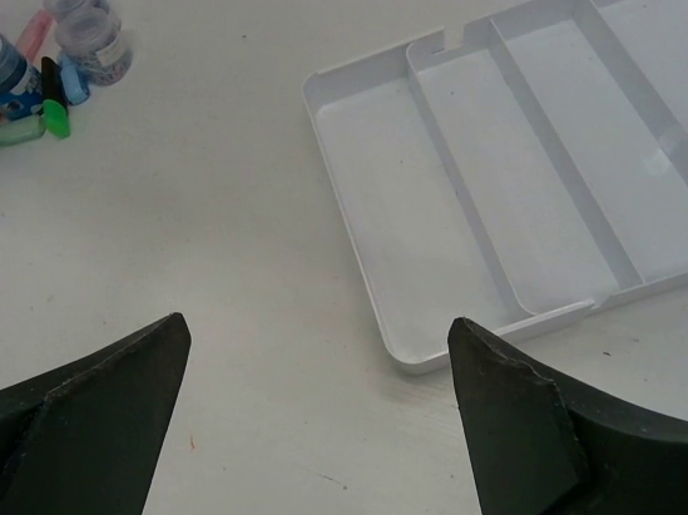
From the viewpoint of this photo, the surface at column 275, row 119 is forty-eight centimetres away.
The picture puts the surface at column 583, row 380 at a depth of thirty-three centimetres.
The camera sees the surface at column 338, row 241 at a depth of forty-one centimetres.
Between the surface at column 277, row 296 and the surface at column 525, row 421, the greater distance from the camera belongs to the surface at column 277, row 296.
